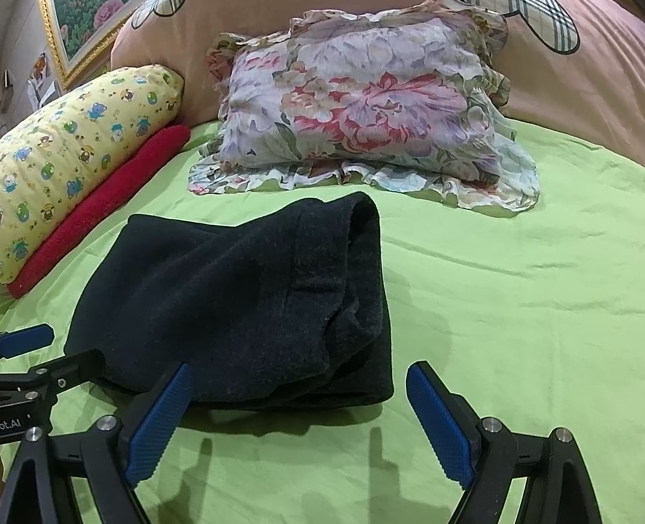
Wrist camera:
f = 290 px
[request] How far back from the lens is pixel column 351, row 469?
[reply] 13.1 centimetres
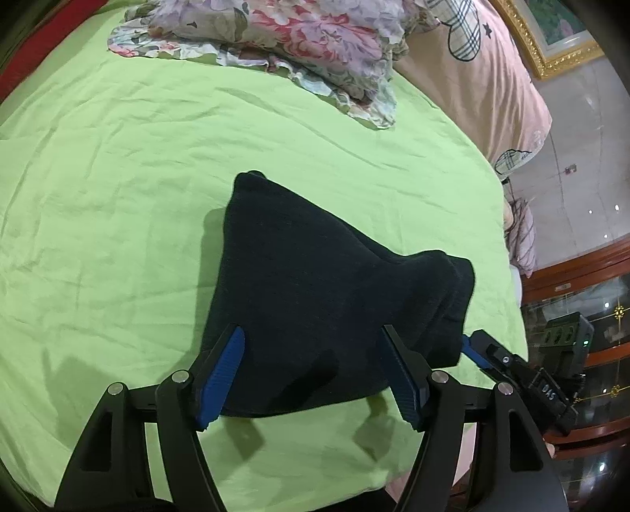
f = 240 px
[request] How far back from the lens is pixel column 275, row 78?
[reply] 24.4 centimetres
